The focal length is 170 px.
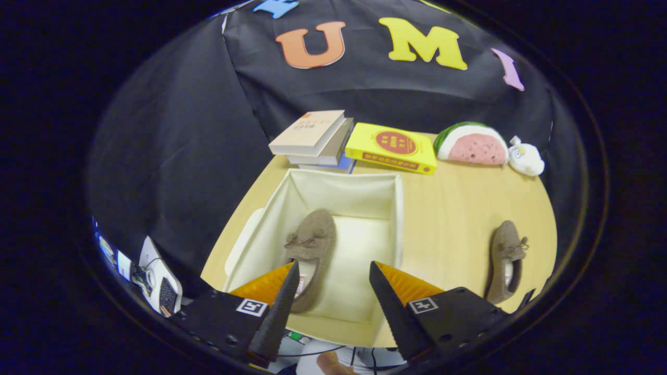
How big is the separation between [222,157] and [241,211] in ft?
1.652

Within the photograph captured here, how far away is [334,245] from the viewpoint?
0.320 meters

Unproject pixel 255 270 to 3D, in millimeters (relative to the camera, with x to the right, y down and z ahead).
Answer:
(-114, 125, 185)

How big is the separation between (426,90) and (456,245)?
69.7cm

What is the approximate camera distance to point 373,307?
0.701 ft

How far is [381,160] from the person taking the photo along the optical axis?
45.7cm

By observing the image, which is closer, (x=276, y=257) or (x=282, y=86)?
(x=276, y=257)

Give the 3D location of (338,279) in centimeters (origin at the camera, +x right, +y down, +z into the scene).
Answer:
(0.1, 18.6, 26.4)

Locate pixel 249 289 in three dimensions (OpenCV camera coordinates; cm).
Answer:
(-6.1, 7.7, 8.2)

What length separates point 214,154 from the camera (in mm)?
665

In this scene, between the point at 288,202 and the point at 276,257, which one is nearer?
the point at 276,257

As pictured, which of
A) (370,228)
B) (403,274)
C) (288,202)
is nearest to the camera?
(403,274)

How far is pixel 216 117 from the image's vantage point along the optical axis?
59.5 centimetres

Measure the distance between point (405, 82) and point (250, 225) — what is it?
0.832 meters

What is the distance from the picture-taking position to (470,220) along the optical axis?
0.310 meters

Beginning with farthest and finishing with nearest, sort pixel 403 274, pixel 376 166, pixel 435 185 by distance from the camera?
pixel 376 166 > pixel 435 185 > pixel 403 274

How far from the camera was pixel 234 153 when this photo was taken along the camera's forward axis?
0.760 m

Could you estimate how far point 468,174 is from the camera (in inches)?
16.82

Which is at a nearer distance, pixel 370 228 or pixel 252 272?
pixel 252 272

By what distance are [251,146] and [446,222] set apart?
966 millimetres

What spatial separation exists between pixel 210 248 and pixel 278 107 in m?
1.002

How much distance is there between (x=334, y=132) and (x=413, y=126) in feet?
1.422

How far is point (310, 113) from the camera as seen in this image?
642 millimetres
